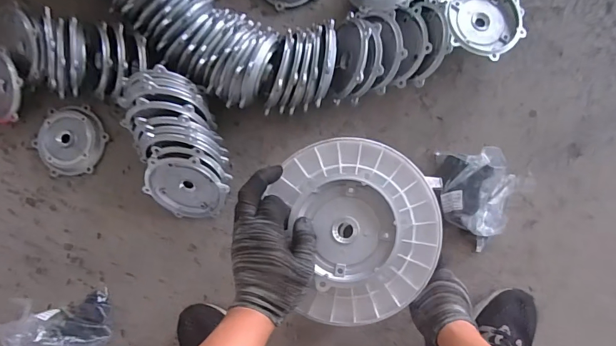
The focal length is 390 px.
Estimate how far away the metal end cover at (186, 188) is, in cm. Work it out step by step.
Endpoints: (142, 188), (230, 188)
Physical span ≈ 14.8 cm
Apparent span = 230 − 142 = 88 px
Depth = focal length × physical span ÷ apparent span = 390 × 14.8 ÷ 88 = 65.6 cm
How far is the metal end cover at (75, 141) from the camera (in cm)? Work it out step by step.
Endpoints: (33, 141), (108, 141)
Physical span ≈ 13.7 cm
Apparent span = 108 − 33 = 75 px
Depth = focal length × physical span ÷ apparent span = 390 × 13.7 ÷ 75 = 71.2 cm
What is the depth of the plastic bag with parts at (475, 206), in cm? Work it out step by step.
Endpoints: (480, 151), (480, 251)
Physical span ≈ 16.3 cm
Apparent span = 251 − 151 = 100 px
Depth = focal length × physical span ÷ apparent span = 390 × 16.3 ÷ 100 = 63.6 cm
